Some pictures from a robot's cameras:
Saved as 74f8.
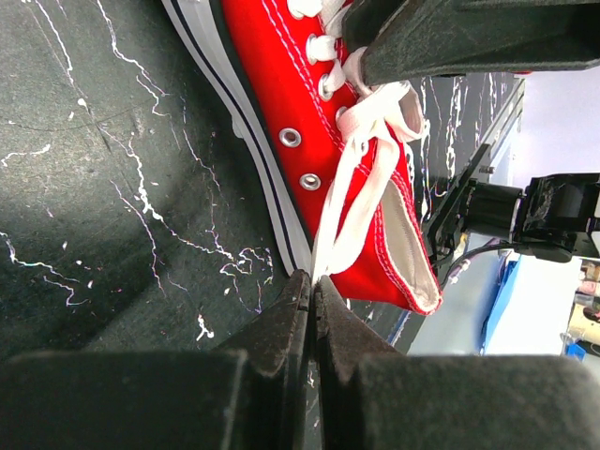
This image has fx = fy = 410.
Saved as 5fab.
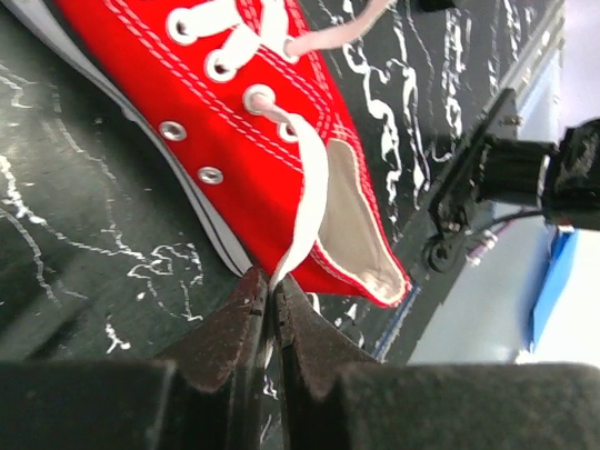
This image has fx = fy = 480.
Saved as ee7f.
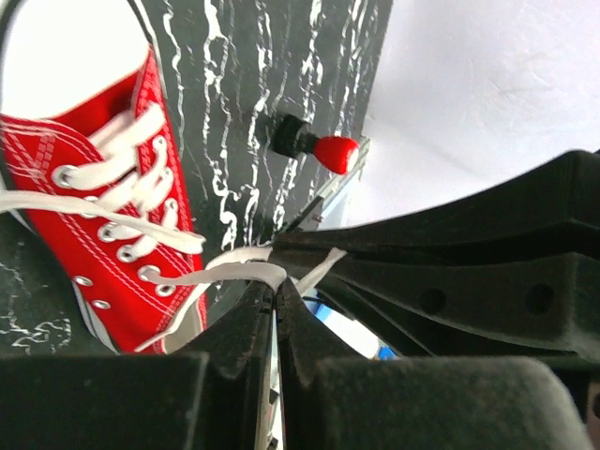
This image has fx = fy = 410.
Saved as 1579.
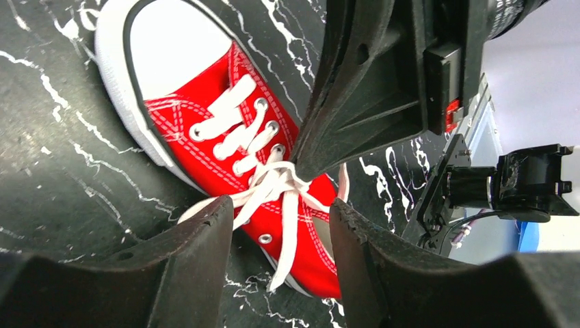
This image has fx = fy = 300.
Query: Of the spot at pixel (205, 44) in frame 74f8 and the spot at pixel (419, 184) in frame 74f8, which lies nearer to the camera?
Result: The spot at pixel (205, 44) in frame 74f8.
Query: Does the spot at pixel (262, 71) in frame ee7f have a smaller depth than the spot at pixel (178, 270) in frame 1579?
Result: Nope.
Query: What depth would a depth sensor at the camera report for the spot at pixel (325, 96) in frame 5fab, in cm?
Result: About 16.7 cm.
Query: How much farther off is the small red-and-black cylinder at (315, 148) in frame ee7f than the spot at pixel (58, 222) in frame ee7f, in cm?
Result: About 24.0 cm.
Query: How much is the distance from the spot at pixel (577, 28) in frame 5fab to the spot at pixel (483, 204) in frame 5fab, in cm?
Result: About 29.4 cm.
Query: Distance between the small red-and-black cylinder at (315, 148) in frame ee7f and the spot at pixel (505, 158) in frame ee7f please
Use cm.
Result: About 39.5 cm.
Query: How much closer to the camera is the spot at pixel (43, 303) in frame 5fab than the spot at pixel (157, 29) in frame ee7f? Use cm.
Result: 4.7 cm.
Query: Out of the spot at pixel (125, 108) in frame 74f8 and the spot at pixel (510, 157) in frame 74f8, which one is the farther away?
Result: The spot at pixel (510, 157) in frame 74f8.
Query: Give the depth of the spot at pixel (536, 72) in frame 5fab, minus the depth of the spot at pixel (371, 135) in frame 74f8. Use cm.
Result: 42.6 cm.
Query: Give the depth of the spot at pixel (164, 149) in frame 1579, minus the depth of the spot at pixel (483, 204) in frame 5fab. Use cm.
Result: -35.4 cm.
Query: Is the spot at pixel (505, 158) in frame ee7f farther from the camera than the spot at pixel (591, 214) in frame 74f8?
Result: Yep.
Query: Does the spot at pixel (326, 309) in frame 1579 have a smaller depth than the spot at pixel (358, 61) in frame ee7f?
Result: Yep.
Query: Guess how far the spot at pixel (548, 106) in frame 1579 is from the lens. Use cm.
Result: About 56.2 cm.
